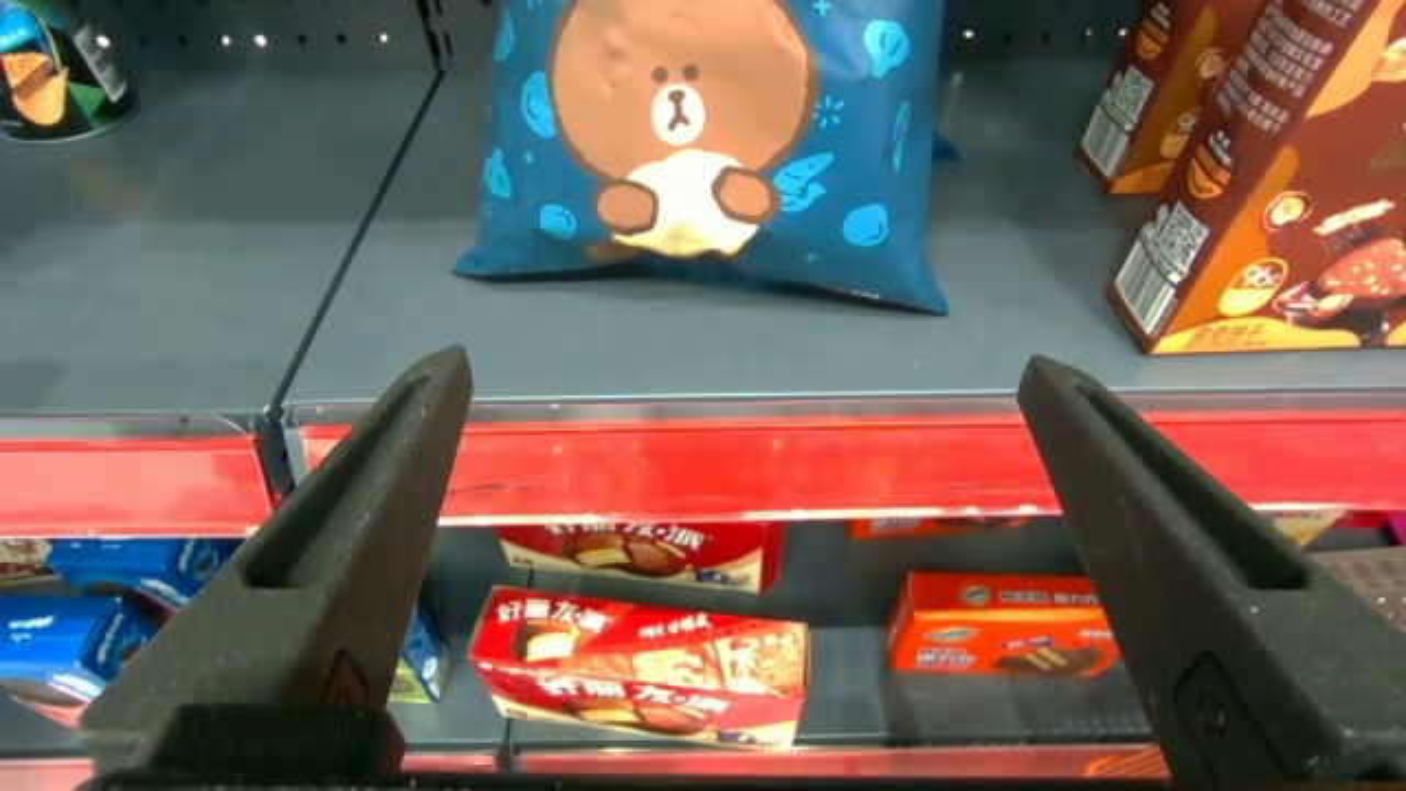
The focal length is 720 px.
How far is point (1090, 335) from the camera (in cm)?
28.7
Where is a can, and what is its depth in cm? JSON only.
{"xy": [67, 95], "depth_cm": 38.4}
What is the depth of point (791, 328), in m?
0.289
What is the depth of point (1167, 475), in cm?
9.2
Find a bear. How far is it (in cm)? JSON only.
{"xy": [686, 75], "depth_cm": 23.5}
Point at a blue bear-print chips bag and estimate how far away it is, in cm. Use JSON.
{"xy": [710, 124], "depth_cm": 24.4}
